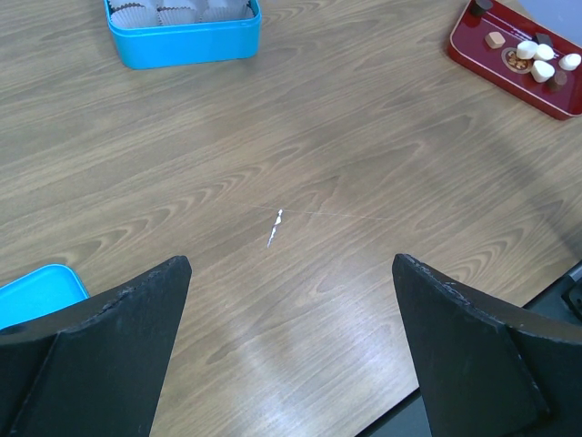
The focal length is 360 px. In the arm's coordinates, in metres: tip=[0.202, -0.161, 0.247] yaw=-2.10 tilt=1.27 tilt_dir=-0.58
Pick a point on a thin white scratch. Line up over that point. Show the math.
Thin white scratch: pixel (277, 220)
Spot straight below the gripper: (255, 324)
Error right in the image ≈ 0.023 m
Error up in the image ≈ 0.118 m
Image right, in the arm's axes = (cos(yaw), sin(yaw)) = (cos(-2.10), sin(-2.10)) = (-0.505, -0.863)
Image up, in the arm's axes = (-sin(yaw), cos(yaw)) = (0.863, -0.505)
Move = error right * image right + error up * image up = 0.023 * (-0.505, -0.863) + 0.118 * (0.863, -0.505) = (0.090, -0.079) m
Goal = tip + move = (0.202, -0.161) + (0.090, -0.079) = (0.292, -0.240) m
Distance to move = sqrt(0.090^2 + (-0.079)^2) = 0.120 m
Lined up before the move (within 0.02 m)? 0.120 >= 0.02, so no
